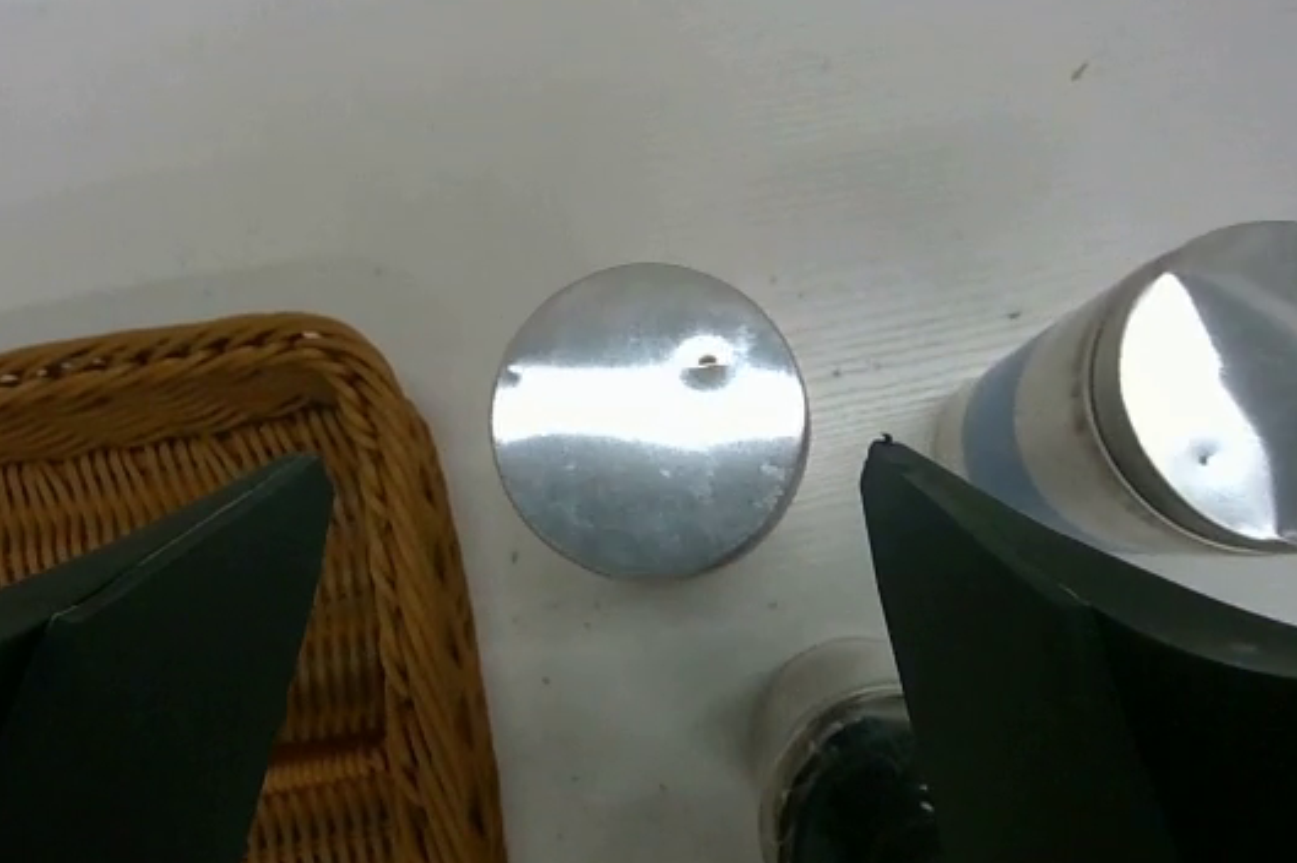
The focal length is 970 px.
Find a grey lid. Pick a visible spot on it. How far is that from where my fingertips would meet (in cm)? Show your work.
Where the fingertips would meet: at (592, 472), depth ≈ 14.9 cm
Grey lid: at (1249, 351), depth ≈ 16.5 cm
Ahead = object depth - fingertip depth = 16.5 - 14.9 = 1.6 cm
Right of the fingertips ≈ 11.3 cm
Down from the fingertips ≈ -1.8 cm
Distance = √(ahead² + right² + down²) = √(1.6² + 11.3² + (-1.8)²) = 11.6 cm
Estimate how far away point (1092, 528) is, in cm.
20.0
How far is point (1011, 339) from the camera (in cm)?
31.6
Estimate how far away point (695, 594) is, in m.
0.310
